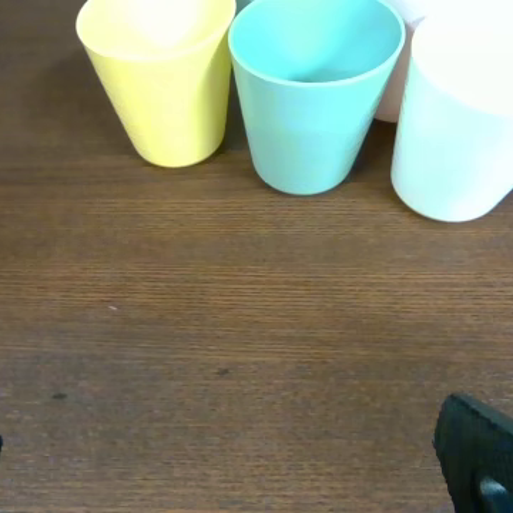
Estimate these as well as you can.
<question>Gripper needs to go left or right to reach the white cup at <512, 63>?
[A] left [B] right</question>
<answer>[B] right</answer>
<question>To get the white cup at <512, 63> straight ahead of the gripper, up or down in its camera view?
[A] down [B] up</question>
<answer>[B] up</answer>
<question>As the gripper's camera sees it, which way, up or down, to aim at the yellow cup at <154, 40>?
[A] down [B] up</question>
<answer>[B] up</answer>
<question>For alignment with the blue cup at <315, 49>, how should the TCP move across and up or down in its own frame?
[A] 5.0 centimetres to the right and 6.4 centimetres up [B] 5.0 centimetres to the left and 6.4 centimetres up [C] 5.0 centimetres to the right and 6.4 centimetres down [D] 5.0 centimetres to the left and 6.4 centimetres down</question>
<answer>[A] 5.0 centimetres to the right and 6.4 centimetres up</answer>
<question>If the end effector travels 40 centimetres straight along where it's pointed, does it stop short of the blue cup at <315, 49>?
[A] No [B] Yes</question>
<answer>[A] No</answer>
